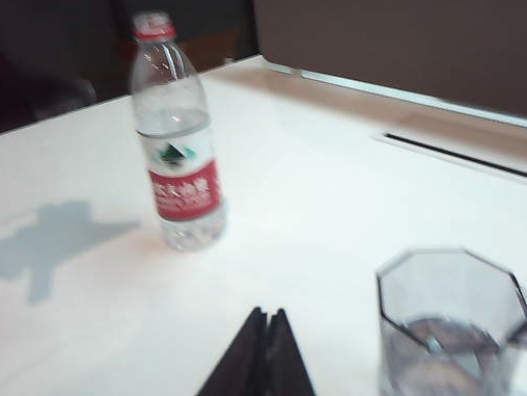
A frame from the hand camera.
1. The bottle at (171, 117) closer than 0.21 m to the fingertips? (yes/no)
no
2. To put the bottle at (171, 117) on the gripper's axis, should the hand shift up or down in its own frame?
down
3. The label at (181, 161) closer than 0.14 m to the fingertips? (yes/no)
no
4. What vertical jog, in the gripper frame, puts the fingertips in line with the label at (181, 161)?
0.154 m down
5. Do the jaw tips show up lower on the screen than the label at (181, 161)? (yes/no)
yes
